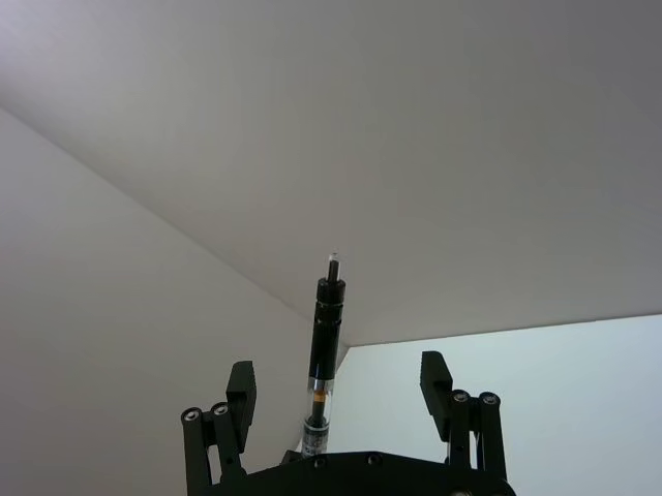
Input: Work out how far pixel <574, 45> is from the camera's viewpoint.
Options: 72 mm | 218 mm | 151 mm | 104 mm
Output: 218 mm
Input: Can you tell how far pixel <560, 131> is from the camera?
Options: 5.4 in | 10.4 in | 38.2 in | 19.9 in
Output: 10.4 in
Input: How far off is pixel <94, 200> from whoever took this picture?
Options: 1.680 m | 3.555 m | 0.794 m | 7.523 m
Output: 0.794 m
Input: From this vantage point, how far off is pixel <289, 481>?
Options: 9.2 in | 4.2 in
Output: 4.2 in
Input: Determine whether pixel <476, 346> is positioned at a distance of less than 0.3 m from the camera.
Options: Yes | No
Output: No
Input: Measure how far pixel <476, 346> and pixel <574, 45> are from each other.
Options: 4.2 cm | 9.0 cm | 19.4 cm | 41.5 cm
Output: 41.5 cm
